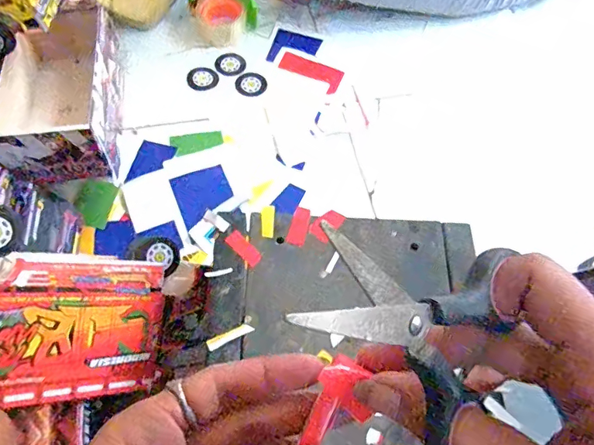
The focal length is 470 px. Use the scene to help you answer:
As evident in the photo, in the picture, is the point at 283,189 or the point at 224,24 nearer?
the point at 283,189

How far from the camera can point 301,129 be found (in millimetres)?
796

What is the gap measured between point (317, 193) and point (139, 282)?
0.337 m

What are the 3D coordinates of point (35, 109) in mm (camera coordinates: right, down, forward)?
(-399, -172, 681)

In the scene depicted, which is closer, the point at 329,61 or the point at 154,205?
the point at 154,205

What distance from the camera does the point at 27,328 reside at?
0.425 metres

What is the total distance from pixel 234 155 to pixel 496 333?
639mm

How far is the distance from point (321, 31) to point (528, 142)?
16.28 inches

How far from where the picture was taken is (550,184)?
75.1 centimetres

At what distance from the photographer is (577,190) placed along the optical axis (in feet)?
2.432

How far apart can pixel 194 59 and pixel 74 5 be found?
0.740ft

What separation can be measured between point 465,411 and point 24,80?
2.347 ft

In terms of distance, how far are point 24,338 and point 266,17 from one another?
2.299ft

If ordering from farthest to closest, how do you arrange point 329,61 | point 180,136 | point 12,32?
point 329,61 > point 180,136 > point 12,32

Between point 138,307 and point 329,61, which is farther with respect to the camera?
point 329,61

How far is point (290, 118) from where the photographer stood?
2.635 feet

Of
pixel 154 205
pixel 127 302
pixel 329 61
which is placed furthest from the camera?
pixel 329 61

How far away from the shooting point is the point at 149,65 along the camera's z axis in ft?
2.664

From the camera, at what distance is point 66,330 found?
450 millimetres

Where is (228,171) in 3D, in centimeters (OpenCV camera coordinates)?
(-11.2, -8.3, 74.8)

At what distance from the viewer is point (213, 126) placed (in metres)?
0.786

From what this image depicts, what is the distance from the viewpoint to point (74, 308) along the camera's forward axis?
0.454m

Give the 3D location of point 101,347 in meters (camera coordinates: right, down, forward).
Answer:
(-0.201, 0.128, 0.474)
